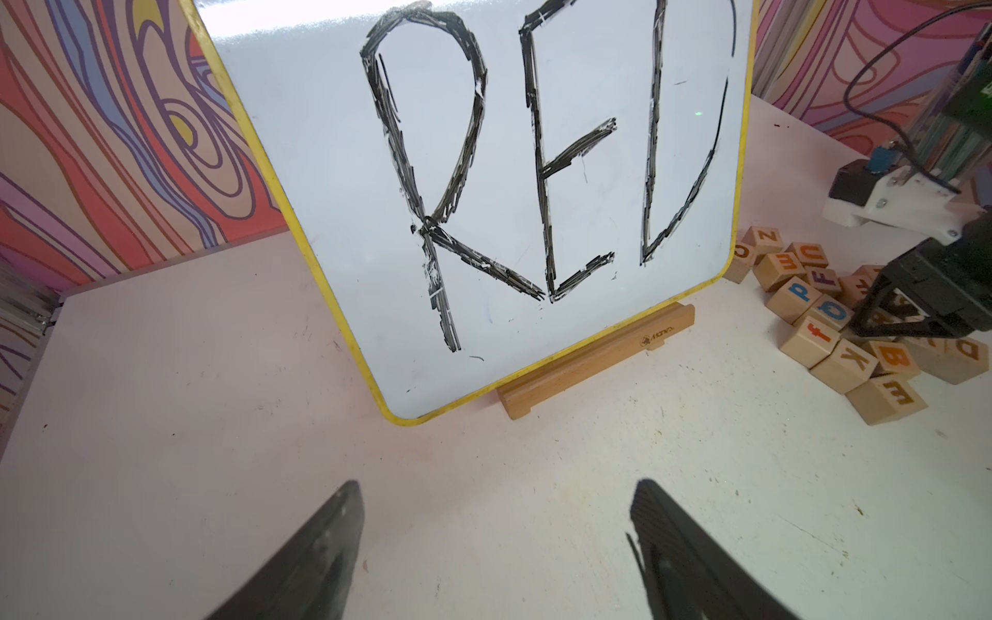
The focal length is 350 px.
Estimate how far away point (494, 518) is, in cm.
27.7
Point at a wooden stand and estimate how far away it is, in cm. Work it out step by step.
Location: (642, 337)
Endpoints: (504, 405), (694, 310)
Size in pixels = sqrt((694 - 504)^2 + (405 - 310)^2) = 212 px
Actual size: about 18.8 cm
Depth = focal length * actual size / size in pixels = 350 * 18.8 / 212 = 31.0 cm
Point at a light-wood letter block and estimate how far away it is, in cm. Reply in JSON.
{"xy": [780, 265], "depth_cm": 37.7}
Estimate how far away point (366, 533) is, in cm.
27.4
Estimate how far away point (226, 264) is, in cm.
44.7
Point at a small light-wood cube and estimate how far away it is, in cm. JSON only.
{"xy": [849, 365], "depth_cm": 31.2}
